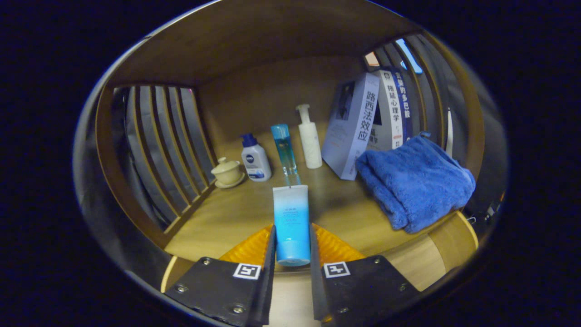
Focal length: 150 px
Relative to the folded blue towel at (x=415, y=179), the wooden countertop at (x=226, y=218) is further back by 10cm.
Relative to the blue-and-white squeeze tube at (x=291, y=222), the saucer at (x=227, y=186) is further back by 23cm.
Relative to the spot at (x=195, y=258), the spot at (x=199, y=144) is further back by 22cm.
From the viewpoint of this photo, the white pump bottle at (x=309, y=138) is 36cm away.
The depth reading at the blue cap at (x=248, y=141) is 33cm.
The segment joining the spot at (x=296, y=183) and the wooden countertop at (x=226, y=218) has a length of 17cm.
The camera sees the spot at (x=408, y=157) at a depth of 20cm.
